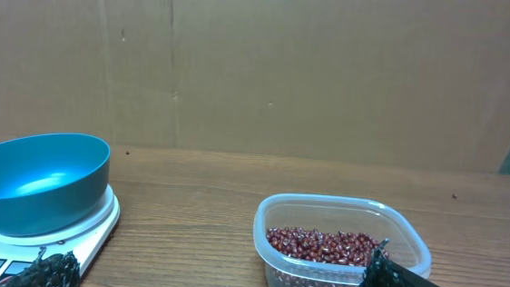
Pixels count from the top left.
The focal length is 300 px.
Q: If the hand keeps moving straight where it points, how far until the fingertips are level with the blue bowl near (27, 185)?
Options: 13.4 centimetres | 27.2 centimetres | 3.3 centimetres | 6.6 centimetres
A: 27.2 centimetres
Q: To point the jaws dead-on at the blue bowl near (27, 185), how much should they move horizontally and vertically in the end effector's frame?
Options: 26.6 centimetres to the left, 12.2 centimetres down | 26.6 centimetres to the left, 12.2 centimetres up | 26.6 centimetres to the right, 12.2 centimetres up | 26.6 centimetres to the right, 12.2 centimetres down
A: 26.6 centimetres to the left, 12.2 centimetres down
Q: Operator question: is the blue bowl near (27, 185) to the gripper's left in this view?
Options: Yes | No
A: Yes
